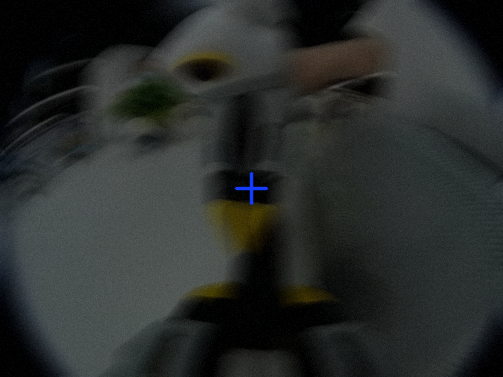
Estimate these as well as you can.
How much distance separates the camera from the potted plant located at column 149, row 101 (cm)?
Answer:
~40.4 cm
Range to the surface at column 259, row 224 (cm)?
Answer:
~12.7 cm
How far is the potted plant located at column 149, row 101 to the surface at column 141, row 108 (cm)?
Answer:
~3.7 cm
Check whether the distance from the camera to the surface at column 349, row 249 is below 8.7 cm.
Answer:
nope
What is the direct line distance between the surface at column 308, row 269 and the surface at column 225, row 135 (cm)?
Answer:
~14.0 cm
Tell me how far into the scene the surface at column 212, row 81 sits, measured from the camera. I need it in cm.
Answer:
~8.0 cm
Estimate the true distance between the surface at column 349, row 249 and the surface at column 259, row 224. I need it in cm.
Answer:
~10.9 cm
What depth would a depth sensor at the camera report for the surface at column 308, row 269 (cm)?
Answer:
~14.3 cm
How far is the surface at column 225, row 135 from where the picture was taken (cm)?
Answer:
~12.0 cm
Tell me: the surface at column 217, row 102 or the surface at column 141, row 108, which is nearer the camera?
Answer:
the surface at column 217, row 102
